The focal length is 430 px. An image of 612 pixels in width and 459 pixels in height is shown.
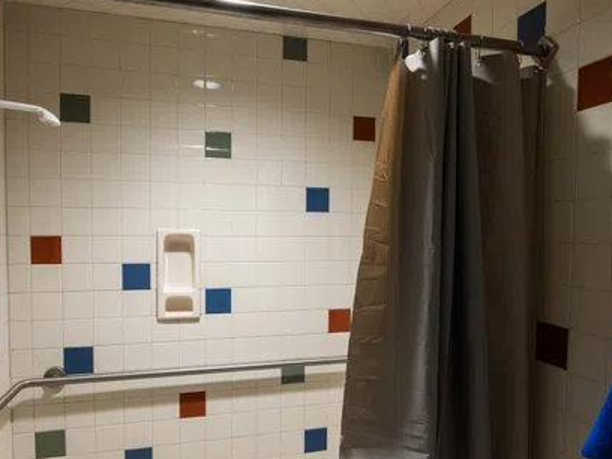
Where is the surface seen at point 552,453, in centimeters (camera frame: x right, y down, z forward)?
(58, 53, 98)

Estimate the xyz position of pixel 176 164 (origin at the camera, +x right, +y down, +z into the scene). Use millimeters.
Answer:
(-471, -228, 1550)

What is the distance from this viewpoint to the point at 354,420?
928mm

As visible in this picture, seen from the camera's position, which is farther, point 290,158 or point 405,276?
point 290,158

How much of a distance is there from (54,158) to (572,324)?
1590mm

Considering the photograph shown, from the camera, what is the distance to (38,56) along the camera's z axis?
1449 millimetres

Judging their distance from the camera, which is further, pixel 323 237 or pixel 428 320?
pixel 323 237

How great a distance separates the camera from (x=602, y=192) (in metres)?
0.93

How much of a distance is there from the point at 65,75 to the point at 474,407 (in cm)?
159

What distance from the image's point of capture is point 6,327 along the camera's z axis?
138cm

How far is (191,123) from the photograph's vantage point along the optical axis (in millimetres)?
1568

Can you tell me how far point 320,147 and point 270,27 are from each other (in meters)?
0.47

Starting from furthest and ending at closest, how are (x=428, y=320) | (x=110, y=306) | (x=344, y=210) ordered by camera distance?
(x=344, y=210) > (x=110, y=306) > (x=428, y=320)

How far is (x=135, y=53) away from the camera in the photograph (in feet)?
5.02

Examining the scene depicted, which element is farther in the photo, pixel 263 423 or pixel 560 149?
pixel 263 423

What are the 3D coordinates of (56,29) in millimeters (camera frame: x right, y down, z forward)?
(-841, -664, 1466)

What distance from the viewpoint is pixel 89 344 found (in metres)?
1.46

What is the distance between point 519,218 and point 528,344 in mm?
299

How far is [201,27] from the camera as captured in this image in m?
1.59

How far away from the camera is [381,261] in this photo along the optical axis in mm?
925

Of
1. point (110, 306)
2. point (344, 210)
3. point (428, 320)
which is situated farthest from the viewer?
point (344, 210)

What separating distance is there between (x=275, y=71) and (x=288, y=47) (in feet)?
0.36

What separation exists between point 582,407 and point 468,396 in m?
0.24
